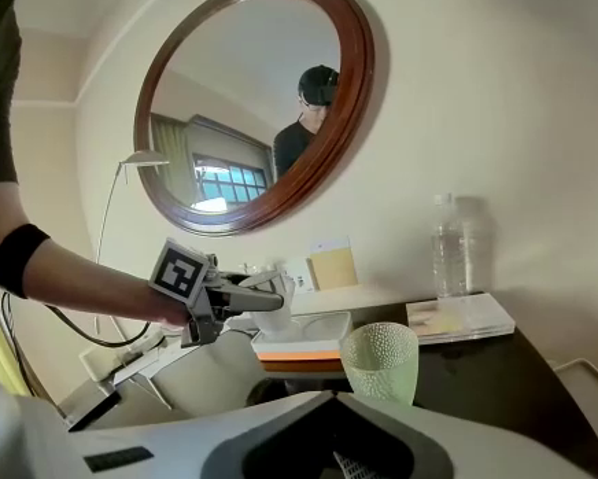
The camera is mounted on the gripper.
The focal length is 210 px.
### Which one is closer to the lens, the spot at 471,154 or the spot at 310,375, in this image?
The spot at 310,375.

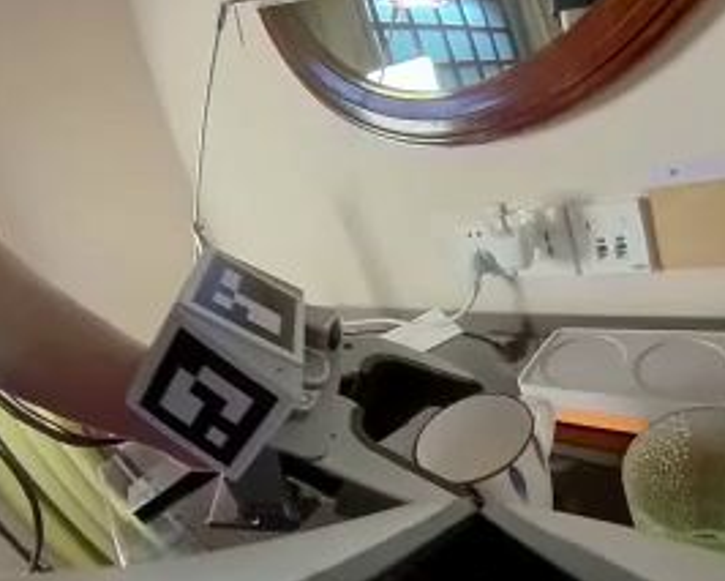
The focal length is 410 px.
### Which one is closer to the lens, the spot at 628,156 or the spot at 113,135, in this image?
The spot at 628,156.

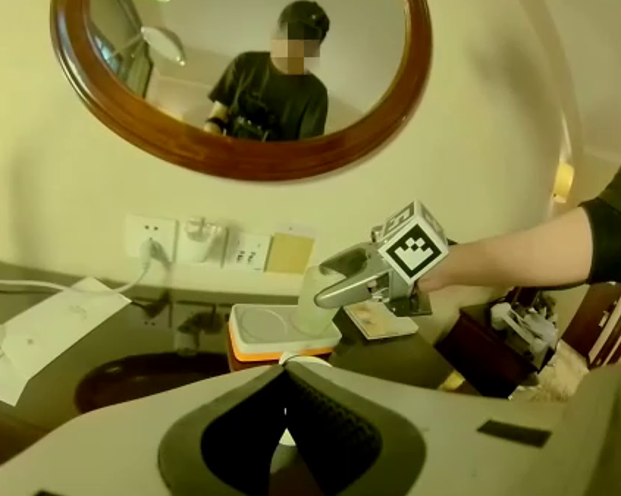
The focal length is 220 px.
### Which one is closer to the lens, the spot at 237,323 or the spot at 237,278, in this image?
The spot at 237,323.

